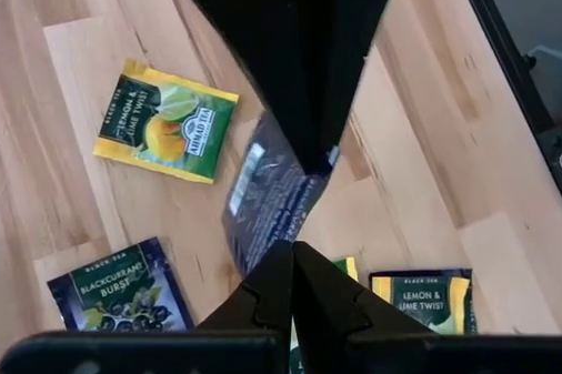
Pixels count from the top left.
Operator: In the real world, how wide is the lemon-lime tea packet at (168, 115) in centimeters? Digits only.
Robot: 7.6
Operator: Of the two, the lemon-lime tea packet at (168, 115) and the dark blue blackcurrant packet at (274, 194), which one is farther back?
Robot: lemon-lime tea packet
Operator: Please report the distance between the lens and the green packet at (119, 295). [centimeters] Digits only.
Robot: 20.9
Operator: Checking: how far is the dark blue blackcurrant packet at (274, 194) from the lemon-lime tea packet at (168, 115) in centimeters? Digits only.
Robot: 13.9
